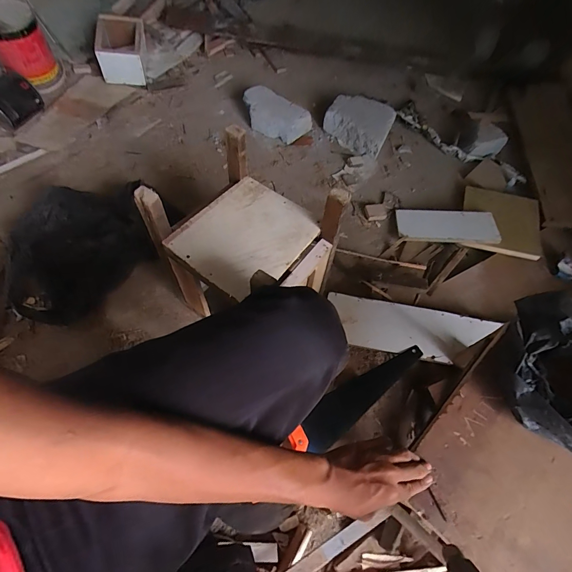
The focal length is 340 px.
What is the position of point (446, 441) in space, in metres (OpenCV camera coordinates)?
(0.228, 0.220, 0.479)

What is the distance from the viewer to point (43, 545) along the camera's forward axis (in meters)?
0.310

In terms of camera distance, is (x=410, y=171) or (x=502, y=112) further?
(x=502, y=112)

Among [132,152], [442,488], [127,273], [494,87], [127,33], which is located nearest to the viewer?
[442,488]

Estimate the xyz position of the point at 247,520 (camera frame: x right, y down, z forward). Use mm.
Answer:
(-71, 431, 620)

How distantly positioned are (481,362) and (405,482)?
8.85 inches

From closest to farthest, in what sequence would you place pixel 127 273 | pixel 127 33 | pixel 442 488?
1. pixel 442 488
2. pixel 127 273
3. pixel 127 33

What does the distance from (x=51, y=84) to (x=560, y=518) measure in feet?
5.082

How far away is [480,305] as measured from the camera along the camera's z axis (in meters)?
0.852

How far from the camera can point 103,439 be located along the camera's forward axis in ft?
0.836

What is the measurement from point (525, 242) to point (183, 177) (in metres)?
0.967

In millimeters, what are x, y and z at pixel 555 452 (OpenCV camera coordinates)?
(372, 229, 465)

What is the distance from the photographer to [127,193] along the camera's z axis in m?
0.738

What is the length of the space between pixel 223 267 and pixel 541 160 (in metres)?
1.149

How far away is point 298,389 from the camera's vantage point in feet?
1.179

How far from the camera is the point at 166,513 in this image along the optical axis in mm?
371

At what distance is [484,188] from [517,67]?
764 mm

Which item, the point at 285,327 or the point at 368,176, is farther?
the point at 368,176

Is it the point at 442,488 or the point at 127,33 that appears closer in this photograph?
the point at 442,488

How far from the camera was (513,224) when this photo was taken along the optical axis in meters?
0.961

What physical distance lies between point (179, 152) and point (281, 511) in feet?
3.232

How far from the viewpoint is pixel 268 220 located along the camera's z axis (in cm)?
60.8

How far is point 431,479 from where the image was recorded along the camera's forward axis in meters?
0.449
